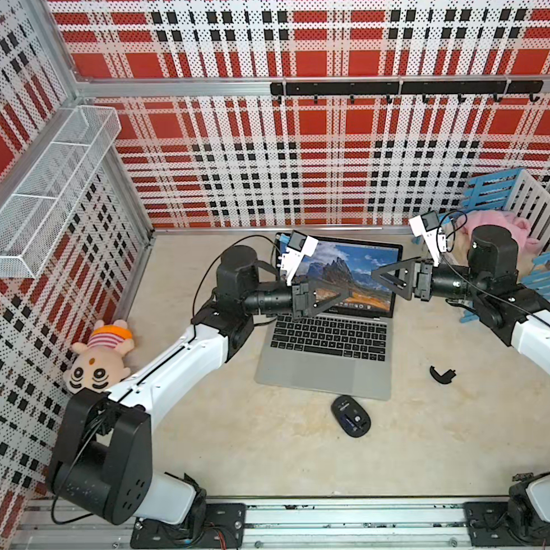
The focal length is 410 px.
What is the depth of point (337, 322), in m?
1.02
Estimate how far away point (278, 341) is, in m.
0.99
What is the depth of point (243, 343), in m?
0.66
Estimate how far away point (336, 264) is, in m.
0.98
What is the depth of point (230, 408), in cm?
89.9
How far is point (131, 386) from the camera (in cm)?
47.4
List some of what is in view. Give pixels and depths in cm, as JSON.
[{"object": "black mouse battery cover", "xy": [445, 378], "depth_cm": 93.7}, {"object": "black wireless mouse", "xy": [352, 416], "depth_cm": 85.2}]
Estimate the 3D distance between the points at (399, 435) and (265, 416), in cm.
28.7
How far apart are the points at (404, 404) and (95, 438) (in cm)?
62.2
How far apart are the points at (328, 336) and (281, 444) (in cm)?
26.7
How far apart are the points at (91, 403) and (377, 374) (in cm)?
64.1
